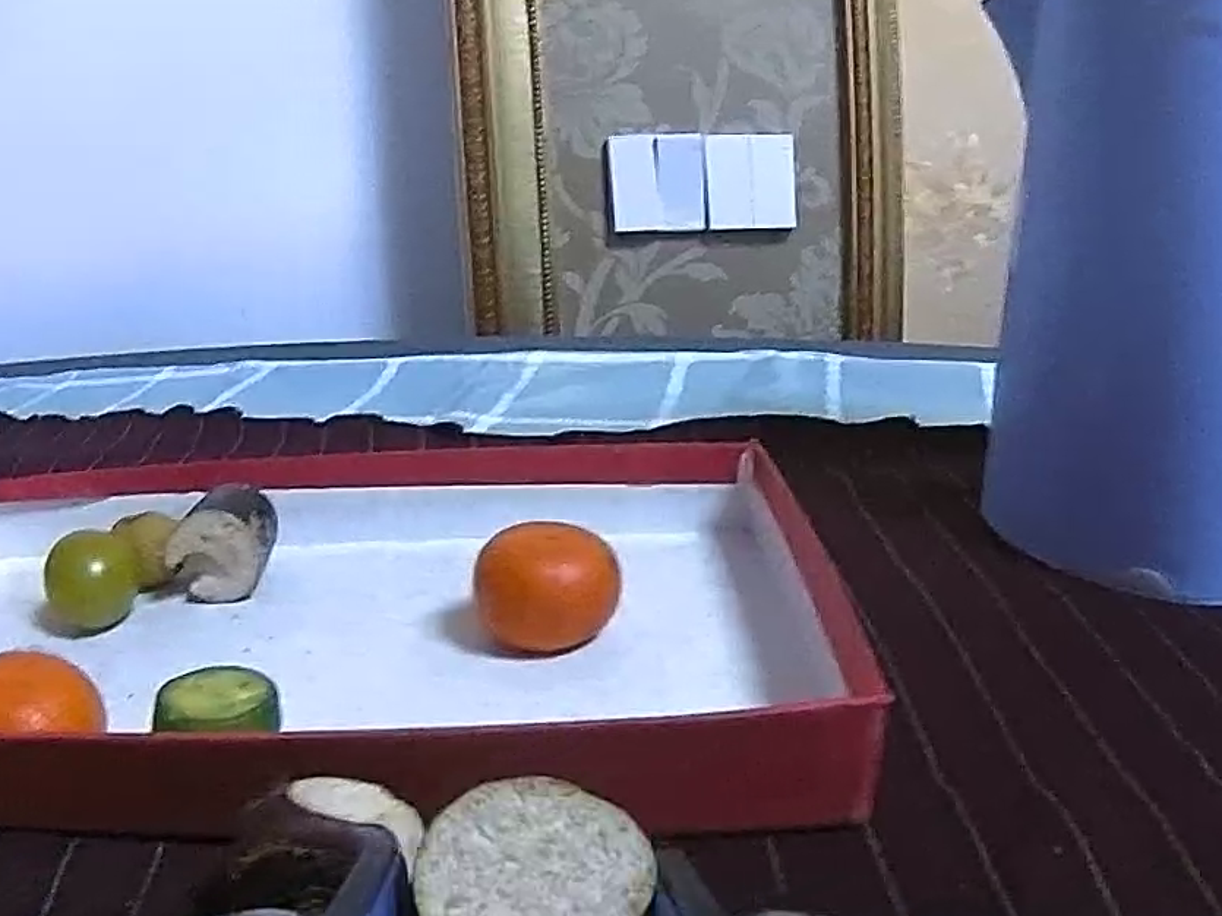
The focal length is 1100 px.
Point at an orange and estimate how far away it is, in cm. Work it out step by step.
Location: (545, 578)
Opposite edges: (473, 587), (619, 587)
Span in pixels = 619 − 473 = 146 px
Real span ≈ 4.1 cm
Depth = focal length × real span ÷ span in pixels = 1100 × 4.1 ÷ 146 = 30.9 cm
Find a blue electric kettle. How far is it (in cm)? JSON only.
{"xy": [1187, 387], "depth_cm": 30.8}
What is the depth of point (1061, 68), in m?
0.312
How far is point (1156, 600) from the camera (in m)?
0.329
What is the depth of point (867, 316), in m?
0.970
